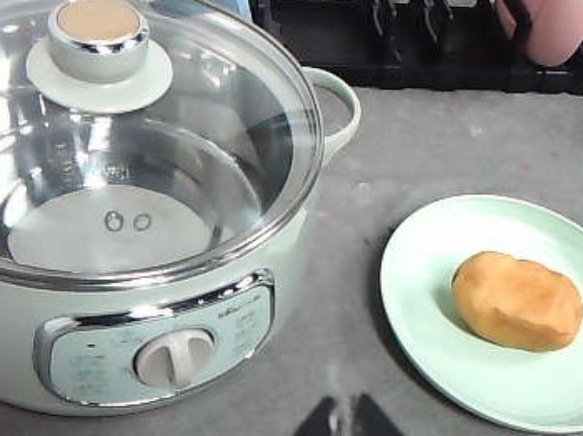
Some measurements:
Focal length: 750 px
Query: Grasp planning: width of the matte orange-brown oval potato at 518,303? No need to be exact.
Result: Probably around 59 mm.
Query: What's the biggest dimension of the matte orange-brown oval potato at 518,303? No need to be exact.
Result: It comes to about 87 mm.
